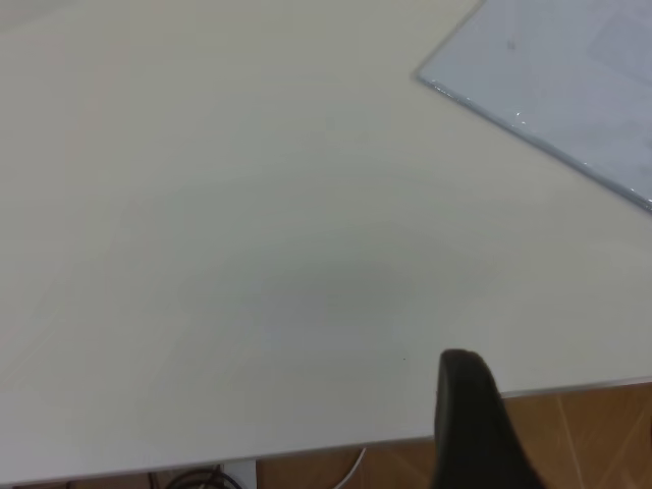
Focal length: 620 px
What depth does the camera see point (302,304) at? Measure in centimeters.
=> 48.7 centimeters.
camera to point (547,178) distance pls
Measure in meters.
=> 0.529 meters.
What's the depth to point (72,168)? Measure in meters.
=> 0.554 meters.
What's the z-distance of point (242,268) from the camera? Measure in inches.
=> 19.8 inches.
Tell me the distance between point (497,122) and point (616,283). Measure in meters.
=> 0.172 meters.
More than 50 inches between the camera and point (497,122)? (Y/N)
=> N.
